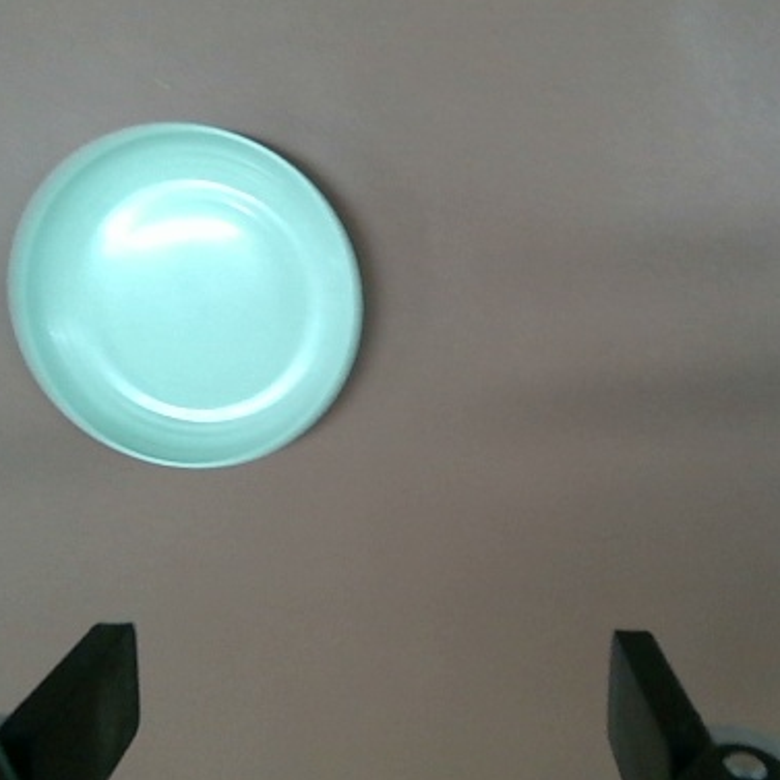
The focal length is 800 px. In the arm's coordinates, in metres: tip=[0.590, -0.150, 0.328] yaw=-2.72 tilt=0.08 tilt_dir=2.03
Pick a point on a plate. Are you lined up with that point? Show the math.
Plate: at (187, 276)
Where the gripper would land: (408, 375)
Offset right in the picture: about -0.131 m
Offset up in the picture: about 0.064 m
Picture right, in the arm's axes = (cos(yaw), sin(yaw)) = (cos(-2.72), sin(-2.72)) = (-0.912, -0.409)
Picture up, in the arm's axes = (-sin(yaw), cos(yaw)) = (0.409, -0.912)
Move = offset right * picture right + offset up * picture up = -0.131 * (-0.912, -0.409) + 0.064 * (0.409, -0.912) = (0.146, -0.005) m
Goal = tip + move = (0.590, -0.150) + (0.146, -0.005) = (0.736, -0.155) m
Length of the move = sqrt(0.146^2 + (-0.005)^2) = 0.146 m
Lined up (within 0.02 m)? 0.146 >= 0.02, so no
